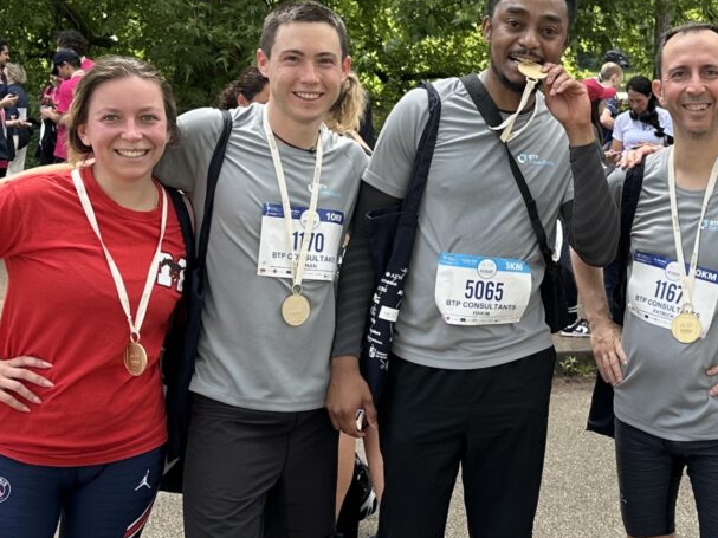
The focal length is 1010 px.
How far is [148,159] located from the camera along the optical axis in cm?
274

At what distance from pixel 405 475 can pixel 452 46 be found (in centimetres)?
1538

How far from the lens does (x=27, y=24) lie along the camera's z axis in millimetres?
15869

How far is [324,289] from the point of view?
9.56 ft

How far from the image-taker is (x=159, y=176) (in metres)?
2.90

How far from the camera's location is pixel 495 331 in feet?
9.34

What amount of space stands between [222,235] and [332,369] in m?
0.49

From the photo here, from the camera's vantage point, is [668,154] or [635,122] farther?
[635,122]

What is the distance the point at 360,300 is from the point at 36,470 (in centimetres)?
96

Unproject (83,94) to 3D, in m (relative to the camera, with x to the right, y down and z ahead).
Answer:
(-0.74, -0.47, 2.77)

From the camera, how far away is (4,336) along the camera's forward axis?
271 cm

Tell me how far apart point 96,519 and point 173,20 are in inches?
456

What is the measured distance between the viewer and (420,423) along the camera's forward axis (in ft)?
9.38

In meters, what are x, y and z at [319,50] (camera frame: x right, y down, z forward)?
(-0.11, -0.63, 2.90)

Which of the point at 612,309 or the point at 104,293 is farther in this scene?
the point at 612,309

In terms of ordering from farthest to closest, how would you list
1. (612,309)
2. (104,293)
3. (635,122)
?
(635,122) > (612,309) > (104,293)

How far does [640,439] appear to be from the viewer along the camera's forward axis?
297 centimetres

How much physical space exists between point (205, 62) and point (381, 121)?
4.08m

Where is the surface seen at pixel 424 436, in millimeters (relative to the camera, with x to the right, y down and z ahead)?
(186, 479, 2863)

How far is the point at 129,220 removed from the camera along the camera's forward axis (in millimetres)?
2754

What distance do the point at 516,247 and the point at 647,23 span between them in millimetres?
13177

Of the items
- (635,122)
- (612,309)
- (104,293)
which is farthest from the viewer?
(635,122)
